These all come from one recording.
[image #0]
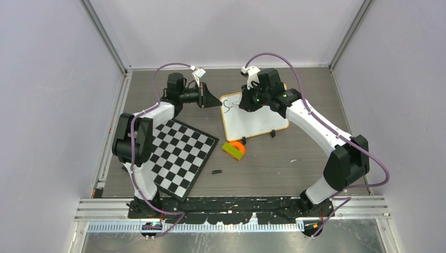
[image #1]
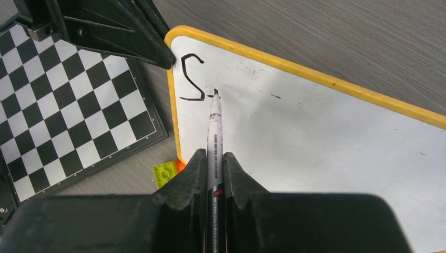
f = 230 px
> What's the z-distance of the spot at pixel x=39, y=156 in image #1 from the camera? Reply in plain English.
38.3 centimetres.
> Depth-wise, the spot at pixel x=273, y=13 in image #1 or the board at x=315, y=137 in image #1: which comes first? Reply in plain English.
The nearer one is the board at x=315, y=137 in image #1.
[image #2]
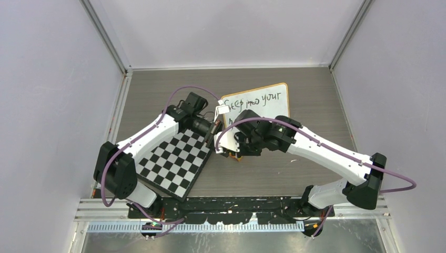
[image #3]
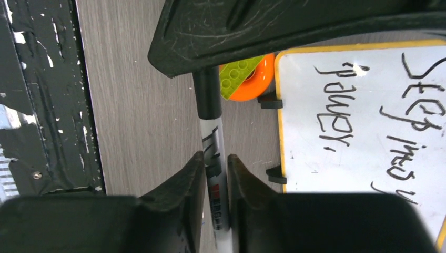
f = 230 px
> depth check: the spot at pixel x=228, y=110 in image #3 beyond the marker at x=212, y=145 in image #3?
Yes
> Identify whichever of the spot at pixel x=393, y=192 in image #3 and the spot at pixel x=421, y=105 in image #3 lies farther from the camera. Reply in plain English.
I think the spot at pixel x=393, y=192 in image #3.
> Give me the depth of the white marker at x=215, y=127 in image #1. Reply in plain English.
15.0 centimetres from the camera.
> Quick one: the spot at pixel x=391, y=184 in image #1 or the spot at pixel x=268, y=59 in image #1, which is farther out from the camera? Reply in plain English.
The spot at pixel x=391, y=184 in image #1, I'd say.
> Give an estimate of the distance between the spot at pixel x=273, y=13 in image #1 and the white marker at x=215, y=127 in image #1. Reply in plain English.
About 25.5 centimetres, straight-line.
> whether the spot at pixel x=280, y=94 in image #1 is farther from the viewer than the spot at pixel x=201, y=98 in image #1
No
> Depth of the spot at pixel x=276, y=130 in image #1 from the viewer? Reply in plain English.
About 19.2 centimetres.
